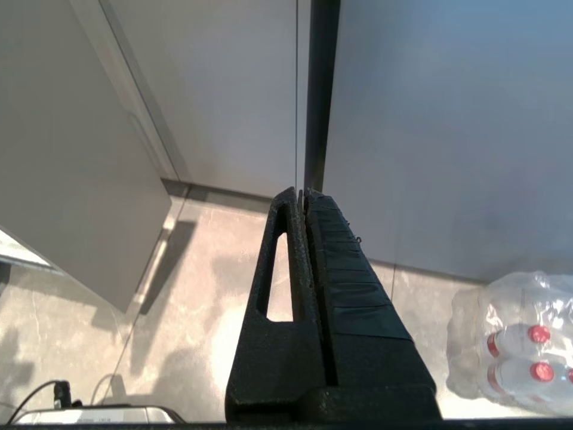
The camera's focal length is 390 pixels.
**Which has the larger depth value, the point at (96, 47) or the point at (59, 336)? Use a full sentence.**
Ranking the point at (96, 47) and the point at (59, 336) by depth, the farther comes out as the point at (59, 336).

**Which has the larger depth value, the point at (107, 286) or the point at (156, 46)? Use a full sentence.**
Ranking the point at (107, 286) and the point at (156, 46) by depth, the farther comes out as the point at (107, 286).

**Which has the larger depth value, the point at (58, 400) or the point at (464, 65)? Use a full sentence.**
Ranking the point at (58, 400) and the point at (464, 65) by depth, the farther comes out as the point at (58, 400).

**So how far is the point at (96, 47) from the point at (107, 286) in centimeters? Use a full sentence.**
The point at (96, 47) and the point at (107, 286) sit about 41.5 cm from each other.

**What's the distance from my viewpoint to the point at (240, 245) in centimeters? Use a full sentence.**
The camera is separated from the point at (240, 245) by 91.6 cm.

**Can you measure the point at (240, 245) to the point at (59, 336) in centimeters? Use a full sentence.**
As the crow flies, the point at (240, 245) to the point at (59, 336) is 44.9 cm.

